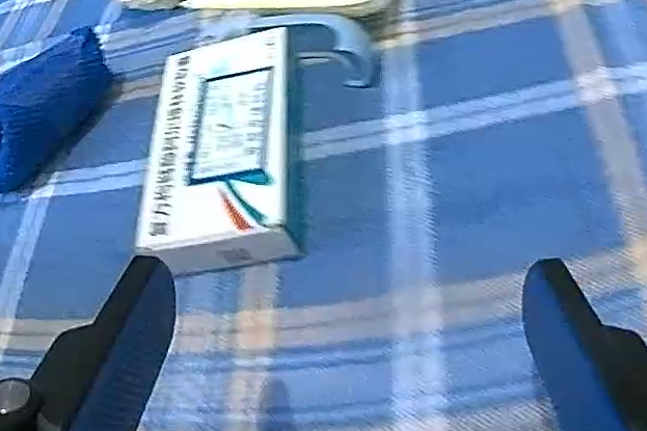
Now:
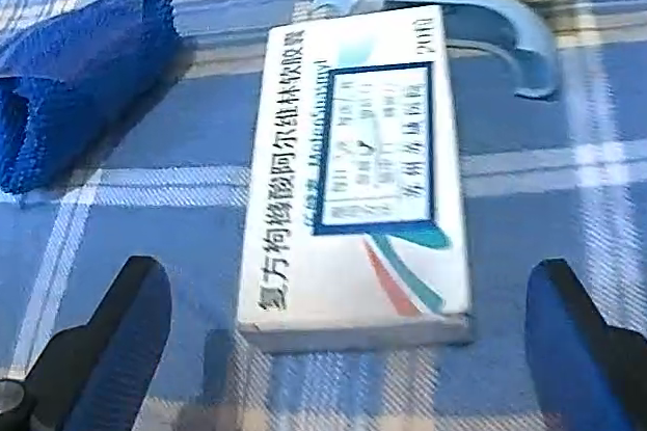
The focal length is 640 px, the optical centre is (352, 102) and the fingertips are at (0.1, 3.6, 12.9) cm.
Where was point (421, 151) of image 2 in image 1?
[260, 124]
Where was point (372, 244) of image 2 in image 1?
[223, 187]
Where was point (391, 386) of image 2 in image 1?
[246, 291]
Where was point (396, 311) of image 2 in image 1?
[235, 228]
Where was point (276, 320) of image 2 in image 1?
[160, 242]
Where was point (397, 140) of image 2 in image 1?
[245, 119]
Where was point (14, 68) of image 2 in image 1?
out of view
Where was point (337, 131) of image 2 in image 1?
[206, 119]
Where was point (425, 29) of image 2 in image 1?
[271, 44]
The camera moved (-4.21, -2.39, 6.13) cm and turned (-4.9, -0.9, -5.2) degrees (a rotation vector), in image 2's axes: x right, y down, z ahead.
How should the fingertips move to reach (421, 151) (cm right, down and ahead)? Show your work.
Same point in image 1: (260, 124)
Lens distortion: small
With the camera's turn undone = (260, 124) rotated by (4.9, 0.9, 5.2) degrees = (271, 61)
Parallax in x = 271 − 421 = -150 px
Pixels from centre = 271 − 352 = -81 px
Depth = (focal length × move right − pixels from centre × move ahead) / parallax = (640 × (-4.21) − (-81) × 6.13) / (-150) = (-2694.4 − (-496.53)) / (-150) = -2197.87 / (-150) = 14.7 cm
Right of the camera = (x − centre x) × depth / focal length = (421 − 352) × 14.7 / 640 = 1.6 cm
Down from the camera = (y − centre y) × depth / focal length = (151 − 102) × 14.7 / 640 = 1.1 cm
Offset = (right, down, depth) − fingertips = (1.6, 1.1, 14.7) − (0.1, 3.6, 12.9) = (1.5, -2.5, 1.8) cm
Would closing now pinch that exact spot? no
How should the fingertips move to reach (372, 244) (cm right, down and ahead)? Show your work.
Same point in image 1: (223, 187)
Lens distortion: small
With the camera's turn undone = (223, 187) rotated by (4.9, 0.9, 5.2) degrees = (230, 120)
Parallax in x = 230 − 372 = -142 px
Pixels from centre = 230 − 352 = -122 px
Depth = (focal length × move right − pixels from centre × move ahead) / parallax = (640 × (-4.21) − (-122) × 6.13) / (-142) = (-2694.4 − (-747.86)) / (-142) = -1946.54 / (-142) = 13.7 cm
Right of the camera = (x − centre x) × depth / focal length = (372 − 352) × 13.7 / 640 = 0.4 cm
Down from the camera = (y − centre y) × depth / focal length = (244 − 102) × 13.7 / 640 = 3.0 cm
Offset = (right, down, depth) − fingertips = (0.4, 3.0, 13.7) − (0.1, 3.6, 12.9) = (0.3, -0.6, 0.8) cm
Would closing now pinch that exact spot? maybe
